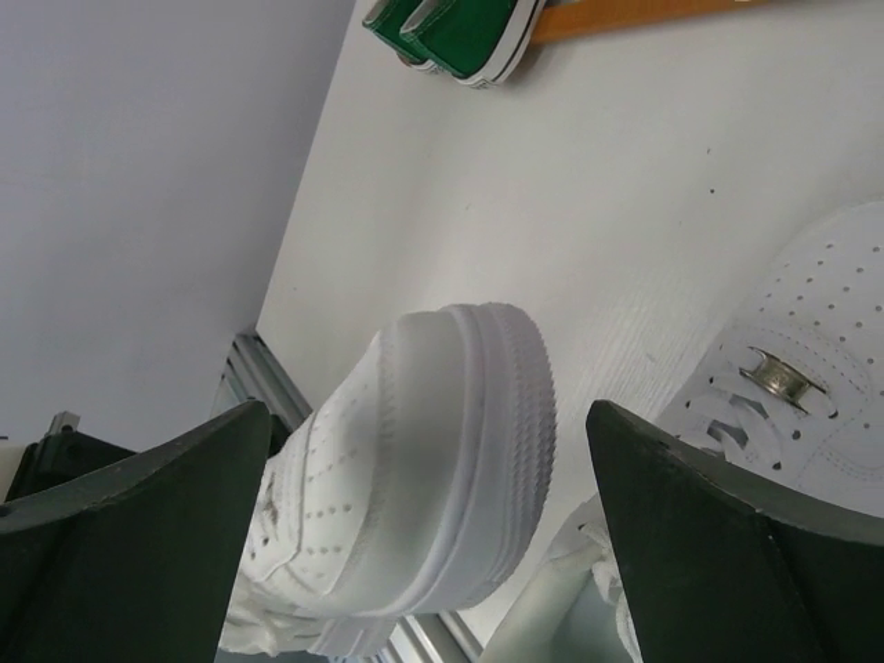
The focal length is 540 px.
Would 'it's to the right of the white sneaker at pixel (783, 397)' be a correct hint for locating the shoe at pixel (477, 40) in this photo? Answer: no
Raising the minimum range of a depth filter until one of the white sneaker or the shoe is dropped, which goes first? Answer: the white sneaker
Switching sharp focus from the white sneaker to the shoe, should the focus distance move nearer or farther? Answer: farther
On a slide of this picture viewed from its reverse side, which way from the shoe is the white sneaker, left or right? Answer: left
